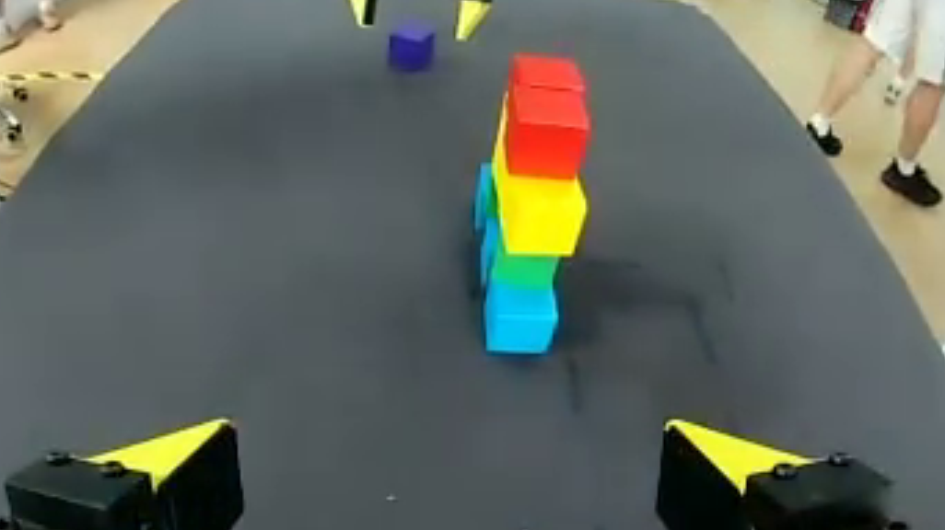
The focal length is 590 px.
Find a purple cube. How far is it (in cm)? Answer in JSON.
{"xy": [413, 40], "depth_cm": 48.2}
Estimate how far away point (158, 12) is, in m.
2.229
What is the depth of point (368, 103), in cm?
44.8
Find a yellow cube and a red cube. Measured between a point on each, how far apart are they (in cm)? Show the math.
Yellow cube: pixel (542, 211), depth ≈ 25.0 cm
Red cube: pixel (548, 120), depth ≈ 24.0 cm
Offset in the image plane ≈ 3.8 cm
Depth offset = 25.0 - 24.0 = 1.0 cm
Straight-line distance = √(offset in the image plane² + depth offset²) = √(3.8² + 1.0²) = 3.9 cm
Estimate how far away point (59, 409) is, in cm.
22.3
